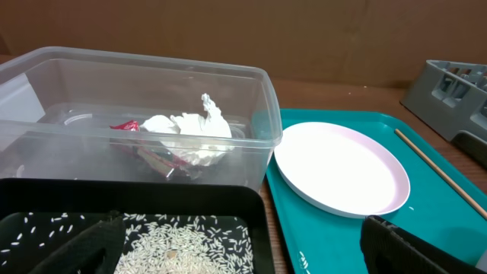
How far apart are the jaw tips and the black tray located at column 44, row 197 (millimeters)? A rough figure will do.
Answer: 248 mm
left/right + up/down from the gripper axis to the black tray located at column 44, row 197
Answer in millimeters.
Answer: left by 198 mm / down by 88 mm
